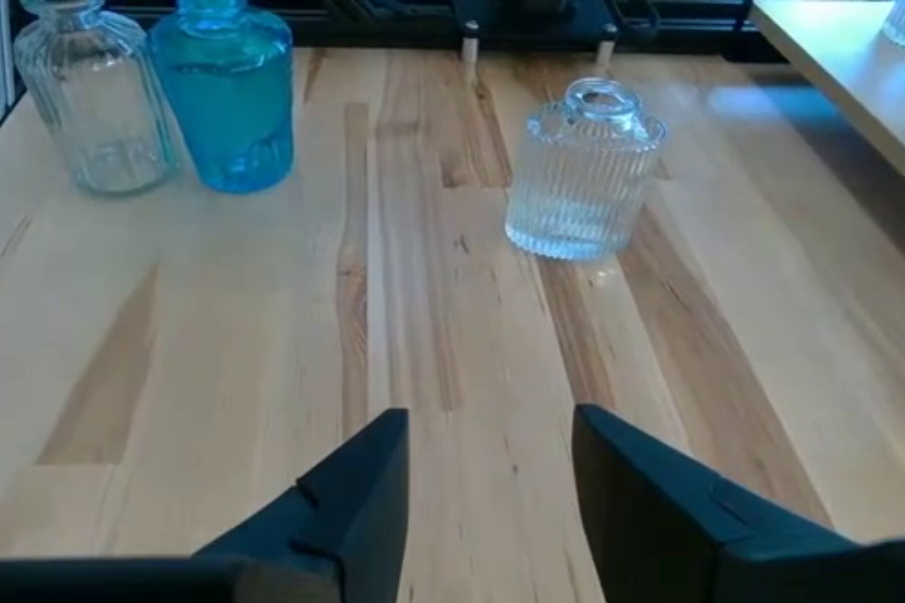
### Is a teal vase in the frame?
Yes.

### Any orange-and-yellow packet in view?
No.

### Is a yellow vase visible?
No.

